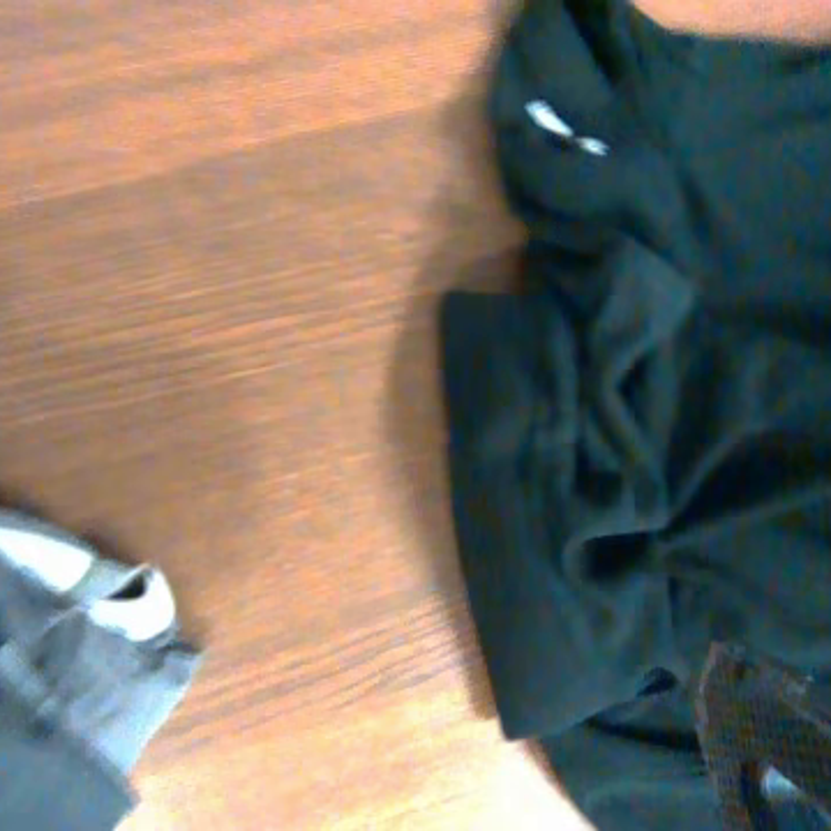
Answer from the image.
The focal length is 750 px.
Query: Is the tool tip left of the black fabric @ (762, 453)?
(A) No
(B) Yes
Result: B
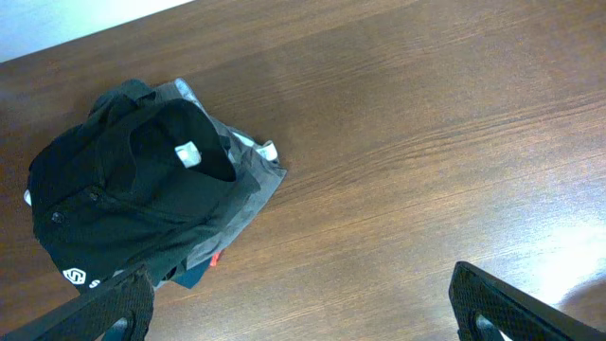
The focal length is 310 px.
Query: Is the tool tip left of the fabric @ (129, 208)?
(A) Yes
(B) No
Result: B
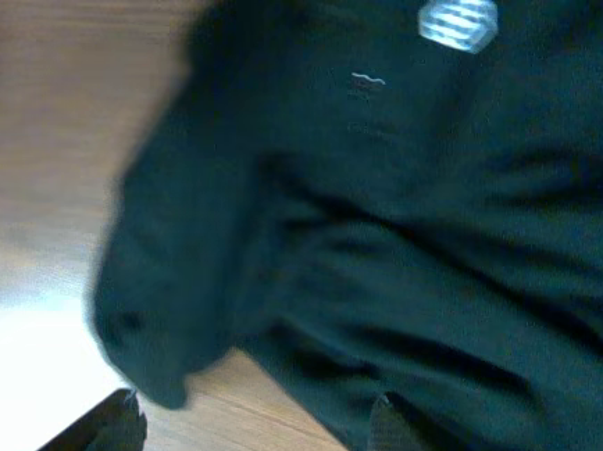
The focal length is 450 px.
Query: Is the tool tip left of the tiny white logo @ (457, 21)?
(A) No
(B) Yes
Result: B
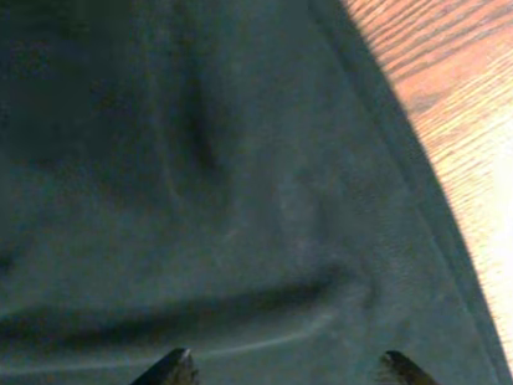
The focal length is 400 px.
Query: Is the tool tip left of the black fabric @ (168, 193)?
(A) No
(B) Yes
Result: A
